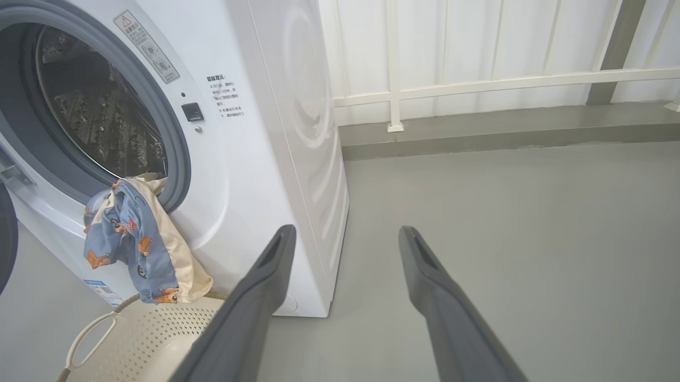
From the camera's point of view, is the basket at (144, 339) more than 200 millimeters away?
yes
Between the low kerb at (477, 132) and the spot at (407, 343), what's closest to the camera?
the spot at (407, 343)
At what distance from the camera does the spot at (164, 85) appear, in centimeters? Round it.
around 31 centimeters
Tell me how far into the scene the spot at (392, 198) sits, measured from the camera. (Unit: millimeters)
around 907 millimeters
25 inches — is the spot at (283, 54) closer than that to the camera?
yes
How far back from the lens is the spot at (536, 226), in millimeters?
around 696 millimeters
